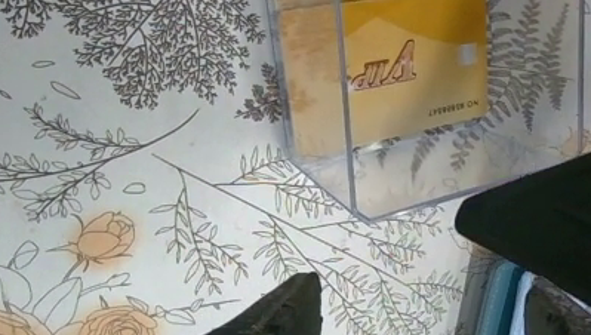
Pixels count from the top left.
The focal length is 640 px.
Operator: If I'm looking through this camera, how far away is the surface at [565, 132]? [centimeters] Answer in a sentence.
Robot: Measured from the camera, the surface at [565, 132] is 29.8 cm away.
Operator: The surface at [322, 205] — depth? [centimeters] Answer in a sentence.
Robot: Along the camera's viewing axis, the surface at [322, 205] is 26.3 cm out.
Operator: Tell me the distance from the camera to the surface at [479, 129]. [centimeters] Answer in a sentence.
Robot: The z-distance from the camera to the surface at [479, 129] is 27.9 cm.
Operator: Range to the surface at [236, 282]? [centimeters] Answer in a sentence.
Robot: The distance from the camera to the surface at [236, 282] comes out to 25.9 cm.
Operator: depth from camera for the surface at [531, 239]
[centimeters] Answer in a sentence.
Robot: From the look of it, the surface at [531, 239] is 19.8 cm from the camera.
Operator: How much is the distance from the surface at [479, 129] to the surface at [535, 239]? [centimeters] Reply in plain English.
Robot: Straight-line distance, the surface at [479, 129] to the surface at [535, 239]: 9.2 cm.
